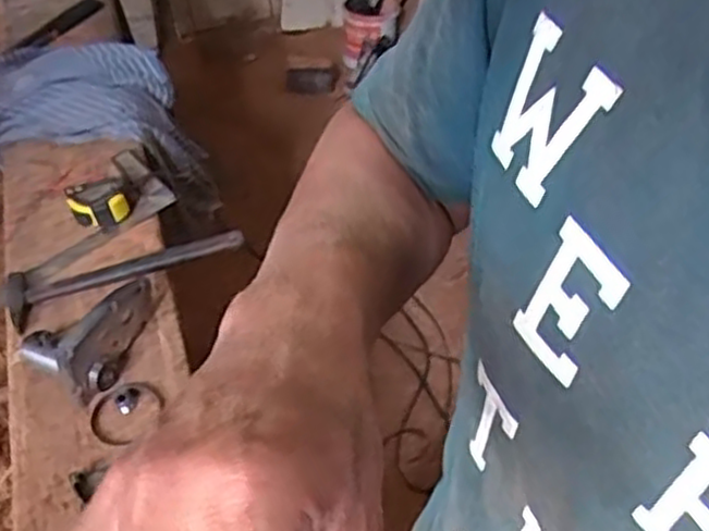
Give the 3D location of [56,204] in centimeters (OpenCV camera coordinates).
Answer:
(-40.9, -8.4, 108.8)

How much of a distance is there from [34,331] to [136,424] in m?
0.200

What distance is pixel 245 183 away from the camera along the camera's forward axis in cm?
223.0

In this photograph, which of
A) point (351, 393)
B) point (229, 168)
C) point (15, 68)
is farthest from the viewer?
point (229, 168)

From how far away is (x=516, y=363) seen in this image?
0.323m

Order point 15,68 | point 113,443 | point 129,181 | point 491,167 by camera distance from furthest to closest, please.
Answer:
point 15,68 > point 129,181 > point 113,443 > point 491,167

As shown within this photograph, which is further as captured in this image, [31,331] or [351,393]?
[31,331]

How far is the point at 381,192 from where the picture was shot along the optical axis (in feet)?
1.321

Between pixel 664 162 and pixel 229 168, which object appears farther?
pixel 229 168

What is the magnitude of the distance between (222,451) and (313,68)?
2.496 m

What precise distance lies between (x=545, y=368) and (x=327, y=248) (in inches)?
4.01

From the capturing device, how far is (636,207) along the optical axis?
0.839 feet

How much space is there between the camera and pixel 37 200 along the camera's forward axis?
1.097 metres

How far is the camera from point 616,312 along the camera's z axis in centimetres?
26.7

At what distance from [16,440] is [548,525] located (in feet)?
2.252

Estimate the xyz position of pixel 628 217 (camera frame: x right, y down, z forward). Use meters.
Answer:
(0.090, -0.016, 0.258)

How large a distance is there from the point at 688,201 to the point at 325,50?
2521 millimetres

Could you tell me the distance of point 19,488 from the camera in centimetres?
81.1

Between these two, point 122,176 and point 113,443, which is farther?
point 122,176

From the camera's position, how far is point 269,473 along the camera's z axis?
0.698ft

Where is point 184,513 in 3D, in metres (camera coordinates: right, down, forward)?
(-0.045, 0.066, 0.212)

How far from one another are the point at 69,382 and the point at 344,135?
1.767 ft

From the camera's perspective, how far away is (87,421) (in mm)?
848
